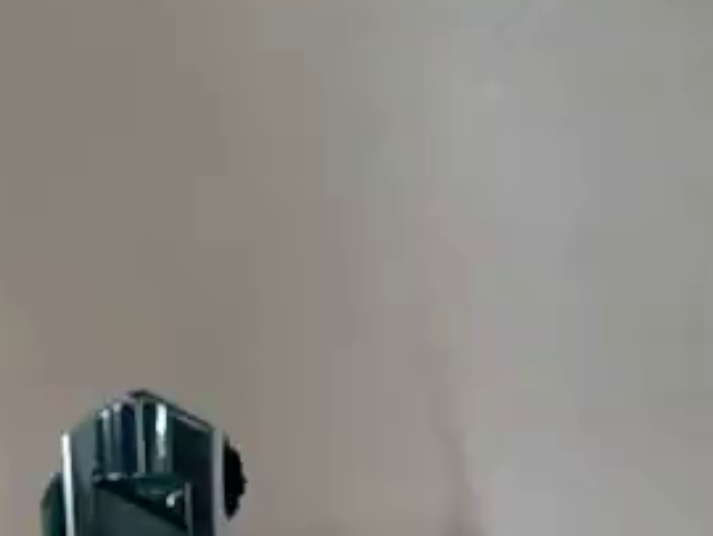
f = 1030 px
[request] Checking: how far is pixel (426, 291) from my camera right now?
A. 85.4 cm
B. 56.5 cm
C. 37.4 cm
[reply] B. 56.5 cm
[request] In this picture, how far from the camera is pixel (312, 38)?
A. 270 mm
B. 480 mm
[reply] B. 480 mm
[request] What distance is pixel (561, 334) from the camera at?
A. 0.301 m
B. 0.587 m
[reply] B. 0.587 m
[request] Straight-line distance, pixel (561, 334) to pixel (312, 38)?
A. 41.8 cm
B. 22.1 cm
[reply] B. 22.1 cm
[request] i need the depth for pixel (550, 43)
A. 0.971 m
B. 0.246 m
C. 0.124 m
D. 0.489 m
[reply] D. 0.489 m
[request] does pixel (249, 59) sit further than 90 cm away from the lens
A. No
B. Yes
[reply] A. No
